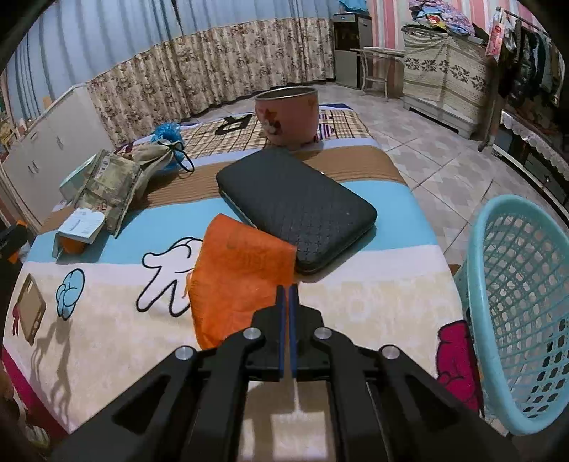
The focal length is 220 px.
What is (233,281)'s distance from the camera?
13.1 cm

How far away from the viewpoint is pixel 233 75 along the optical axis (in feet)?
6.23

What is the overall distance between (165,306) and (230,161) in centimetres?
19.4

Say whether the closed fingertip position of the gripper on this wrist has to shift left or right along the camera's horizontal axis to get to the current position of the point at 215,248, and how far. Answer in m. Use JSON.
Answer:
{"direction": "left", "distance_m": 0.047}

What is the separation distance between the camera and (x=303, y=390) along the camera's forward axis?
99 mm

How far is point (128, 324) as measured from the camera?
5.14 inches

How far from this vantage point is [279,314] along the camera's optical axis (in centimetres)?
9.0

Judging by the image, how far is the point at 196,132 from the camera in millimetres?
364

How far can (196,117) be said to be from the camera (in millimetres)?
1984

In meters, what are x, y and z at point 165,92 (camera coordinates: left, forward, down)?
(1.201, 1.620, -1.410)

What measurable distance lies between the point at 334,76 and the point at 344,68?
28.3 cm

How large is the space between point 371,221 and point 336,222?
2.8 cm

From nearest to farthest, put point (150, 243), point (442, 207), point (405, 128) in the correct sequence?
point (150, 243)
point (442, 207)
point (405, 128)

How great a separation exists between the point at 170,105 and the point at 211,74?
540 millimetres

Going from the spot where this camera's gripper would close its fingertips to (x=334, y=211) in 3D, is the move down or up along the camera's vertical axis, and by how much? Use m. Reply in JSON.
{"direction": "up", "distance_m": 0.053}

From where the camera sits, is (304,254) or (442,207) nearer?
(304,254)

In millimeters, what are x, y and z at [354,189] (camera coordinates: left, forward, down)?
(-65, 198, -41)

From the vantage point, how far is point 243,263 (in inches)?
5.31

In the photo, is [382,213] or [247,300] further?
[382,213]

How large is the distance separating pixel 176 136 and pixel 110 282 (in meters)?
0.25

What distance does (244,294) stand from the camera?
12.7 centimetres

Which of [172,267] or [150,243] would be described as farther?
[150,243]

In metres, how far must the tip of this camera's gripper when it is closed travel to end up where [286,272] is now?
0.01

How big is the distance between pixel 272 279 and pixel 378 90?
2.72 meters

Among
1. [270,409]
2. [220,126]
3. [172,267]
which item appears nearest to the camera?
[270,409]

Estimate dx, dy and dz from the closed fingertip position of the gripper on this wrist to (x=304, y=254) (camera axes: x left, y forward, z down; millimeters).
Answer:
(-11, 14, -22)

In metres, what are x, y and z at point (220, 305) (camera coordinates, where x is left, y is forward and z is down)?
(0.039, 0.123, 0.043)
